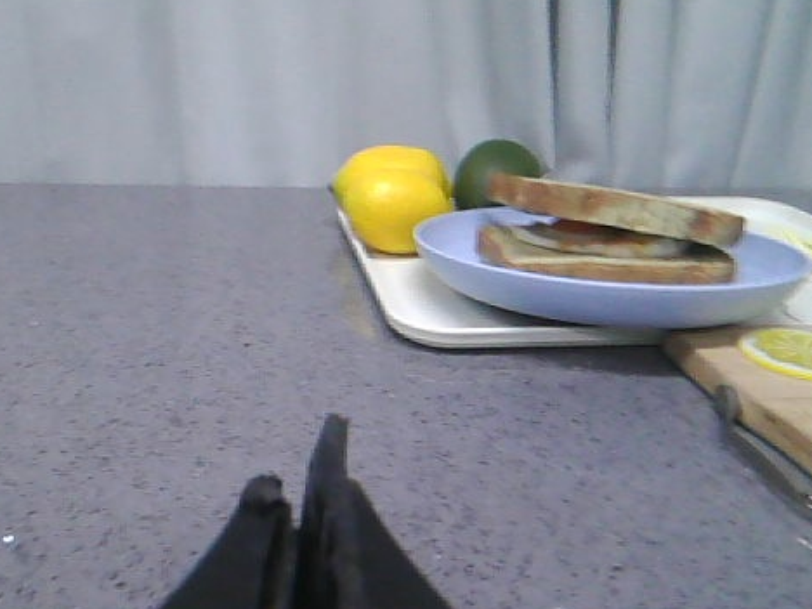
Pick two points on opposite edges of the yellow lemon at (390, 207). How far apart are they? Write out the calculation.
Physical size: about 6.1 cm
Edge pixels: (362, 241), (419, 174)
Size in pixels = sqrt((419 - 362)^2 + (241 - 174)^2) = 88 px
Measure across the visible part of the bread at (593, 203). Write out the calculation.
Physical size: about 14.5 cm
Edge pixels: (490, 184), (741, 231)
Size in pixels = sqrt((741 - 490)^2 + (231 - 184)^2) = 255 px
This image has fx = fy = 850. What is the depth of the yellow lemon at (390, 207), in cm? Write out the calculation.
Depth = focal length * physical size / size in pixels = 850 * 6.1 / 88 = 58.9 cm
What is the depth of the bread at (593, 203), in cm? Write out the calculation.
Depth = focal length * physical size / size in pixels = 850 * 14.5 / 255 = 48.3 cm
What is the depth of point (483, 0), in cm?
73.1
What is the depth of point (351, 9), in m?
0.724
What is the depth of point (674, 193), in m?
0.799
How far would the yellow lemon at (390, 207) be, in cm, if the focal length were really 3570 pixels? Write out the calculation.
Depth = focal length * physical size / size in pixels = 3570 * 6.1 / 88 = 247.5 cm
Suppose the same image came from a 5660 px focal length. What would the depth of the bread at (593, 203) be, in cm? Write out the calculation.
Depth = focal length * physical size / size in pixels = 5660 * 14.5 / 255 = 321.8 cm
